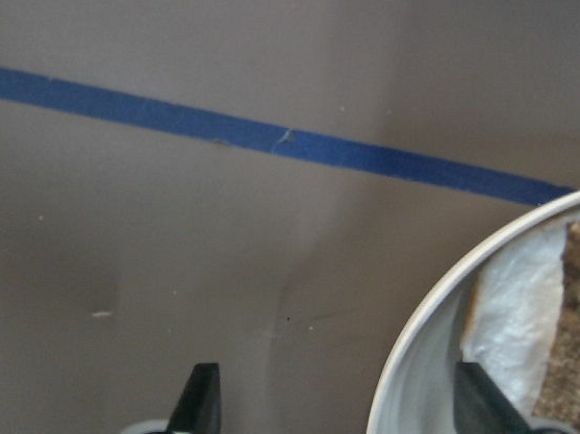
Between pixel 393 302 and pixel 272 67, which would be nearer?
pixel 272 67

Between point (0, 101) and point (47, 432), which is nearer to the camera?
point (0, 101)

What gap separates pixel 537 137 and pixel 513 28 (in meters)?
0.039

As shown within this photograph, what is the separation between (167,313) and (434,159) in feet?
0.358

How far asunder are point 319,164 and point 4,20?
10.6 cm

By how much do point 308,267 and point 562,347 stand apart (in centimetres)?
8.3

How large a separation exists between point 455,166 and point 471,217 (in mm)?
20

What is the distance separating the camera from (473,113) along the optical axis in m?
0.165

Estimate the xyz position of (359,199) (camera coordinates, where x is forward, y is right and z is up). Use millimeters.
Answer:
(169, 24, 6)

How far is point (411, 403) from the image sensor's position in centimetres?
17.7

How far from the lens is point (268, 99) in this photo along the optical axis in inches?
6.19

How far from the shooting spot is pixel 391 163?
16.7 cm

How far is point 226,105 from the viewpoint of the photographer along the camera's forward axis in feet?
0.514

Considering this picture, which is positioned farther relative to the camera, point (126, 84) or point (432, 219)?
point (432, 219)

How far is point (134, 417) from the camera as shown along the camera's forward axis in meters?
0.183

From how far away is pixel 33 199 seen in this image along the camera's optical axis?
0.520 feet

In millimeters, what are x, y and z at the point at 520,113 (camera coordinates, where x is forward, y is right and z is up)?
(167, 80, 36)

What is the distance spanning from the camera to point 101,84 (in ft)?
0.496

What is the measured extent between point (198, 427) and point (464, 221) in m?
0.114

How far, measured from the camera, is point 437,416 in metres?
0.183

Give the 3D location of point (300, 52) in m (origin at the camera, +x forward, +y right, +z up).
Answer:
(0.154, 0.003, 0.053)
